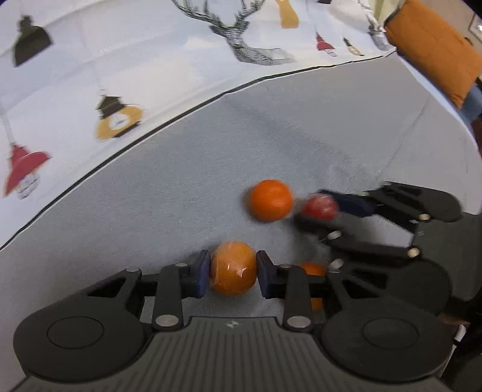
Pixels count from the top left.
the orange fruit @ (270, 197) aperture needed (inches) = 1.5
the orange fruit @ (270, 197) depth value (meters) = 0.178
